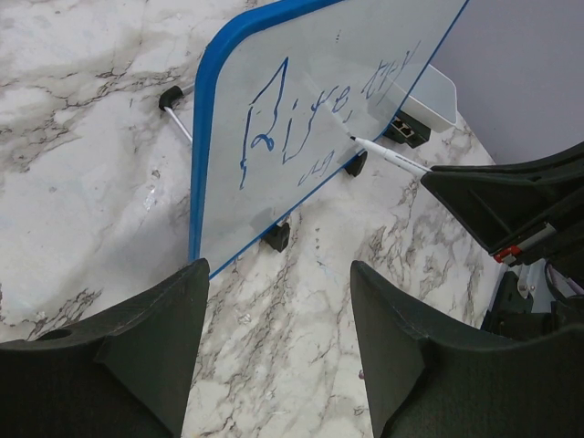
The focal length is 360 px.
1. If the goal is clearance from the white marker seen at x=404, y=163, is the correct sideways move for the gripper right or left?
Left
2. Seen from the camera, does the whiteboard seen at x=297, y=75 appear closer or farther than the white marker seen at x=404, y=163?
Closer
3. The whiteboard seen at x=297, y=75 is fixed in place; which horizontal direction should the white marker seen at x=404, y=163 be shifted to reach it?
Left
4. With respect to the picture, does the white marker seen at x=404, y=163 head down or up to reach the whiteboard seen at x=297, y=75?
Up
